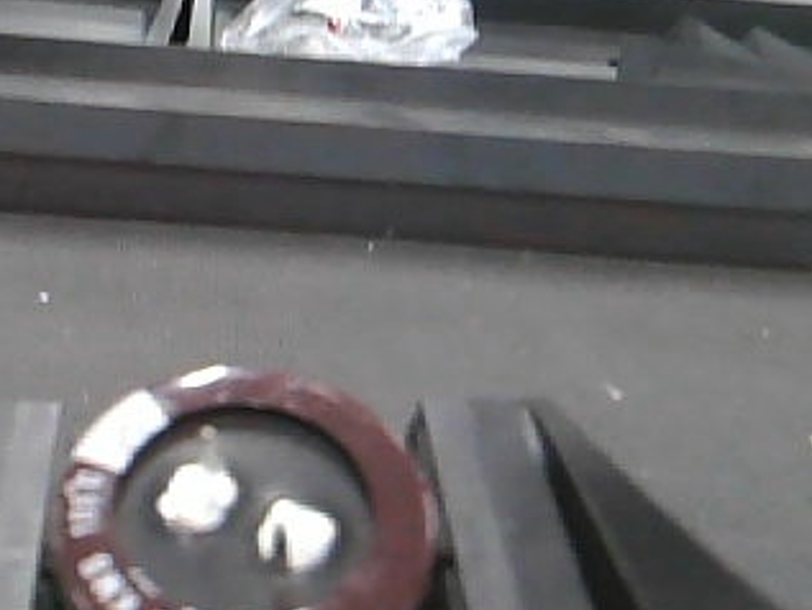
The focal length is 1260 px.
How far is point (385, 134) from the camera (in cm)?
78.2
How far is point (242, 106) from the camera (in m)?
1.015
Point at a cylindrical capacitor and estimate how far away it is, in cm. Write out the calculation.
Pixel: (242, 521)
Endpoints: (60, 586), (429, 586)
Size in pixels = 429 - 60 = 369 px
Actual size ~ 2.7 cm
Depth = focal length * actual size / size in pixels = 1260 * 2.7 / 369 = 9.2 cm
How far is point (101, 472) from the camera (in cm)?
9.9
